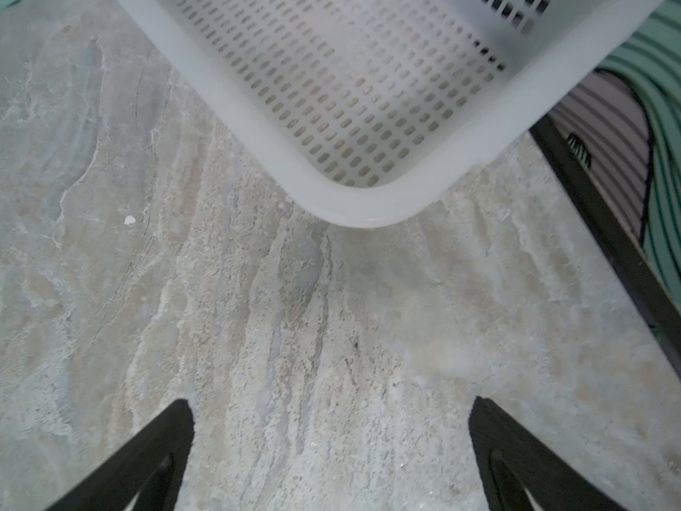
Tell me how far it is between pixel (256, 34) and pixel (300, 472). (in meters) 0.317
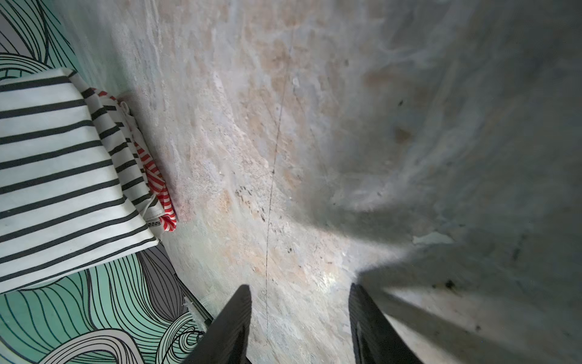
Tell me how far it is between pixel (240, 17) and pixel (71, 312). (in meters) 0.675
